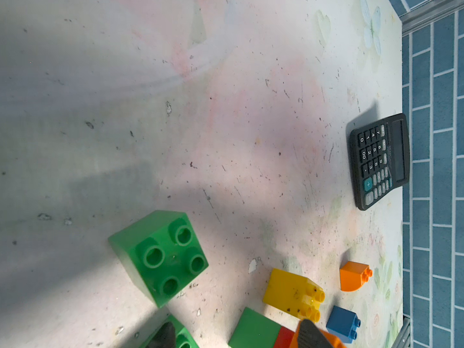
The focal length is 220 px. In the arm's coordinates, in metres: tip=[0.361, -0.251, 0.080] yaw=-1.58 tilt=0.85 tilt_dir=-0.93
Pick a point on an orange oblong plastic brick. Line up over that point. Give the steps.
Orange oblong plastic brick: pixel (354, 273)
Spot straight below the gripper: (170, 283)
Offset right in the picture ≈ 0.254 m
Offset up in the picture ≈ -0.043 m (as if seen from straight overhead; perspective puts the point's pixel above the landing spot)
Picture right, in the arm's axes = (cos(yaw), sin(yaw)) = (cos(-1.58), sin(-1.58)) = (-0.009, -1.000)
Picture up, in the arm's axes = (-sin(yaw), cos(yaw)) = (1.000, -0.009)
Move = offset right × picture right + offset up × picture up = 0.254 × (-0.009, -1.000) + (-0.043) × (1.000, -0.009) = (-0.045, -0.254) m
New position = tip + move = (0.361, -0.251) + (-0.045, -0.254) = (0.316, -0.505) m
Length of the move = √((-0.045)² + (-0.254)²) = 0.258 m
Lined up before the move (within 0.02 m)? 0.258 ≥ 0.02, so no
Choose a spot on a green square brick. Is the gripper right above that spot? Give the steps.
Green square brick: pixel (157, 247)
Spot straight below the gripper: (170, 283)
Offset right in the picture ≈ -0.025 m
Offset up in the picture ≈ 0.031 m
Picture right, in the arm's axes = (cos(yaw), sin(yaw)) = (cos(-1.58), sin(-1.58)) = (-0.009, -1.000)
Picture up, in the arm's axes = (-sin(yaw), cos(yaw)) = (1.000, -0.009)
Move = offset right × picture right + offset up × picture up = -0.025 × (-0.009, -1.000) + 0.031 × (1.000, -0.009) = (0.031, 0.025) m
New position = tip + move = (0.361, -0.251) + (0.031, 0.025) = (0.392, -0.226) m
Length of the move = √(0.031² + 0.025²) = 0.040 m
Lined up (within 0.02 m)? 0.040 ≥ 0.02, so no
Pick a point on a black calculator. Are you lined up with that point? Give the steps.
Black calculator: pixel (378, 143)
Spot straight below the gripper: (170, 283)
Offset right in the picture ≈ 0.335 m
Offset up in the picture ≈ 0.136 m
Picture right, in the arm's axes = (cos(yaw), sin(yaw)) = (cos(-1.58), sin(-1.58)) = (-0.009, -1.000)
Picture up, in the arm's axes = (-sin(yaw), cos(yaw)) = (1.000, -0.009)
Move = offset right × picture right + offset up × picture up = 0.335 × (-0.009, -1.000) + 0.136 × (1.000, -0.009) = (0.133, -0.336) m
New position = tip + move = (0.361, -0.251) + (0.133, -0.336) = (0.494, -0.587) m
Length of the move = √(0.133² + (-0.336)²) = 0.361 m
Lined up (within 0.02 m)? 0.361 ≥ 0.02, so no
